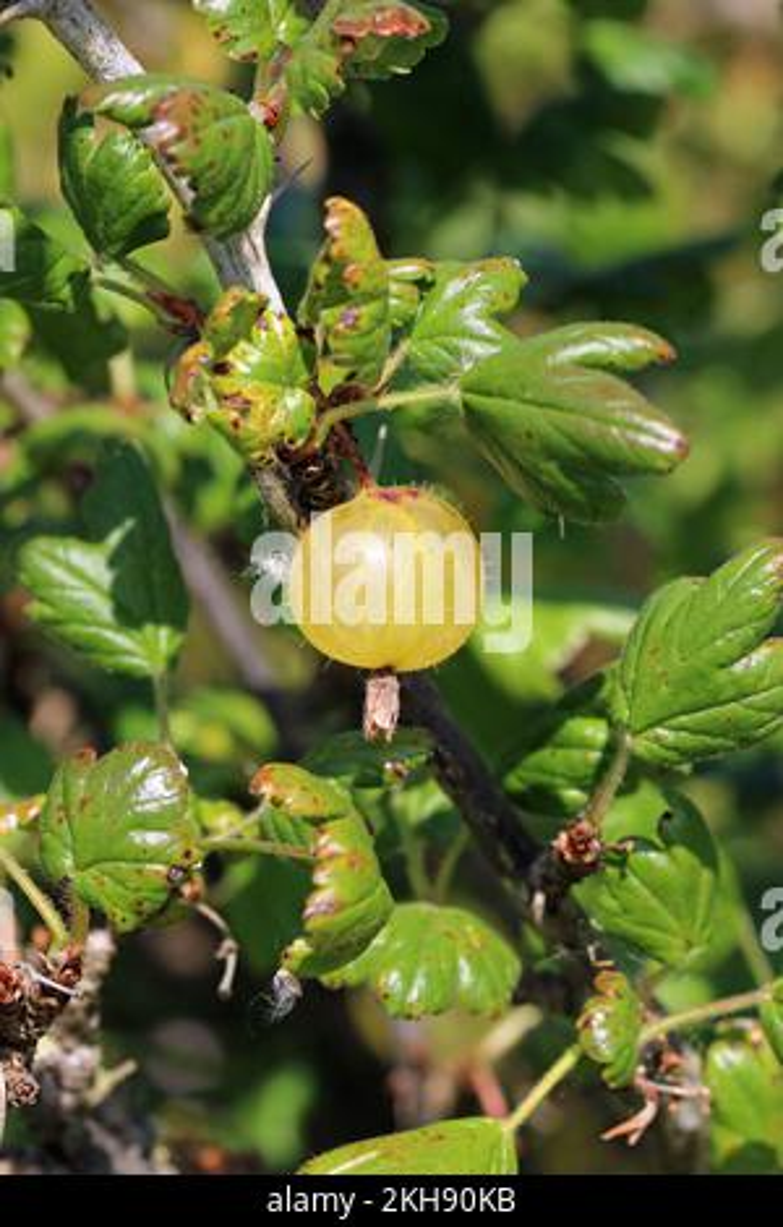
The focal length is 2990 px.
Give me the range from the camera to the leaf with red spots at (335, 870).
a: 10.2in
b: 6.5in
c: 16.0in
a

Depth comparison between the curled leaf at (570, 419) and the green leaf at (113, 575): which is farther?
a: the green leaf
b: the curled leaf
a

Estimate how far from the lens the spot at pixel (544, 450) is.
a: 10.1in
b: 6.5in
a

